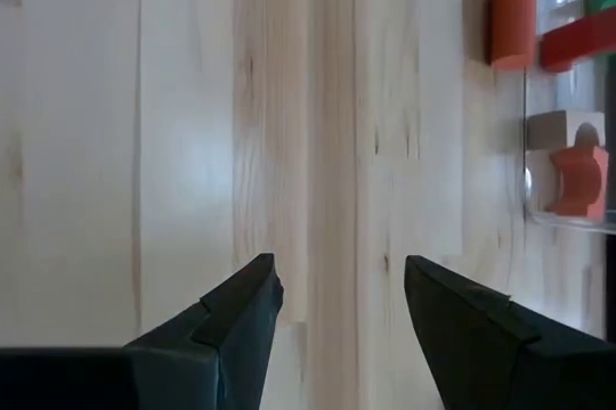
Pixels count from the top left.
- lateral delta fingertips to the orange block at <580, 161>
Roughly is fine.
- The side offset from the fingertips to the orange block at <580, 161> works out to 220 mm to the right.
- Along the approach axis, how far is the orange block at <580, 161> ahead of the jaws? Roughly is fine.
- The approach-axis offset between the TCP and the orange block at <580, 161> is 214 mm.
